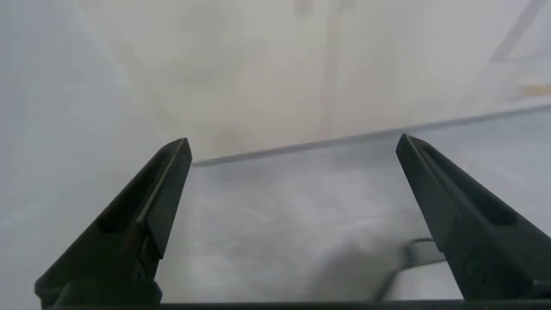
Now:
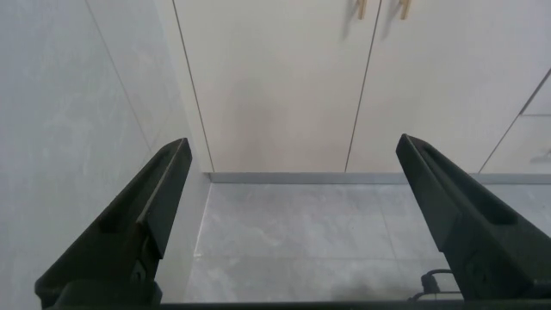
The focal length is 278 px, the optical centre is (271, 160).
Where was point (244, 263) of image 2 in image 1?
[239, 243]
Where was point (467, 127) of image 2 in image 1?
[444, 79]
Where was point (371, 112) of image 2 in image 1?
[344, 81]
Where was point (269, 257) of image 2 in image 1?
[262, 234]
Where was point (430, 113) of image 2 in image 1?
[405, 72]
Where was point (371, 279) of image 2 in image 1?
[359, 239]
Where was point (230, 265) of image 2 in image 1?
[227, 248]
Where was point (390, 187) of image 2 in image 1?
[371, 142]
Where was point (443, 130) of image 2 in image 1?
[421, 86]
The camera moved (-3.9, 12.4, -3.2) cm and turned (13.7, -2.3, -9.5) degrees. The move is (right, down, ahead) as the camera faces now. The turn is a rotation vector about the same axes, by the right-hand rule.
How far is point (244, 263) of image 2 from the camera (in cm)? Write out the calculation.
Match in image 1: (239, 243)
Lens distortion: small
Without the rotation = (239, 243) rotated by (-13.7, 2.3, 9.5) degrees = (227, 315)
Parallax in y = 315 - 263 = 52 px
Pixels from centre = 315 - 160 = 155 px
Depth = (focal length * move down - pixels from centre * move ahead) / parallax = (278 * 12.4 - 155 * (-3.2)) / 52 = (3447.2 - (-496)) / 52 = 3943.2 / 52 = 75.8 cm
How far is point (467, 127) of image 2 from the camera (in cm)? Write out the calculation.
Match in image 1: (444, 79)
Lens distortion: small
Without the rotation = (444, 79) rotated by (-13.7, 2.3, 9.5) degrees = (460, 176)
Parallax in y = 176 - 127 = 49 px
Pixels from centre = 176 - 160 = 16 px
Depth = (focal length * move down - pixels from centre * move ahead) / parallax = (278 * 12.4 - 16 * (-3.2)) / 49 = (3447.2 - (-51.2)) / 49 = 3498.4 / 49 = 71.4 cm
